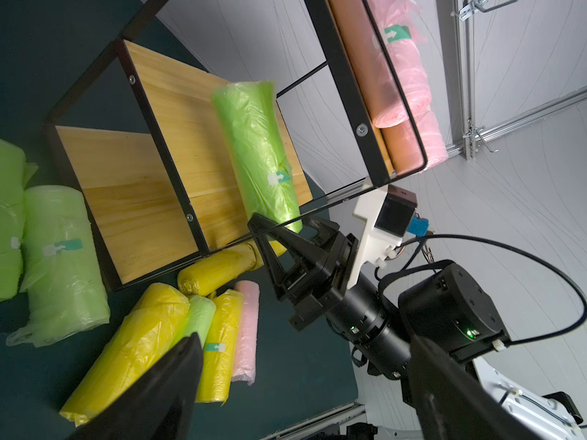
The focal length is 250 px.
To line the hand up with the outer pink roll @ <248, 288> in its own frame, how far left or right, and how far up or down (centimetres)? left: 10.6 centimetres, down: 23.0 centimetres
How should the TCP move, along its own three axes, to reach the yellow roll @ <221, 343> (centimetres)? left: 12.5 centimetres, down: 23.3 centimetres, forward: 17.8 centimetres
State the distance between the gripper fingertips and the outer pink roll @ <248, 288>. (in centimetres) roughly 37.8 centimetres
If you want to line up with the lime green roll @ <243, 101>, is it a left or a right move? left
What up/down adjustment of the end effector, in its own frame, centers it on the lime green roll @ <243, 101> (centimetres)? up: 6.9 centimetres
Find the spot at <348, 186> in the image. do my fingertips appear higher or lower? lower
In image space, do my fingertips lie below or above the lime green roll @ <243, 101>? below
